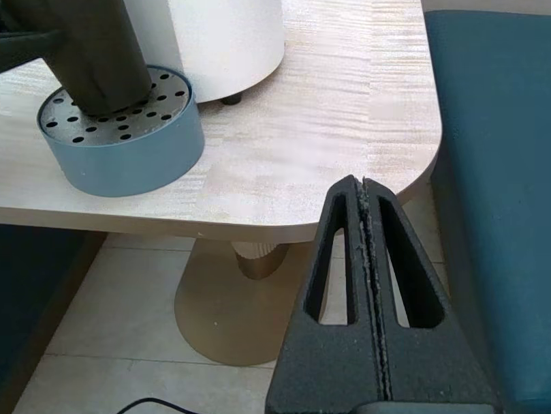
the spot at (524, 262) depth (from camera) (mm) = 640
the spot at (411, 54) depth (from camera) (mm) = 491
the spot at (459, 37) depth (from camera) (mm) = 1153
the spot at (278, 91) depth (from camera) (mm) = 455
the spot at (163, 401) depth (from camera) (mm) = 992
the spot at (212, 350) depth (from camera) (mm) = 1067
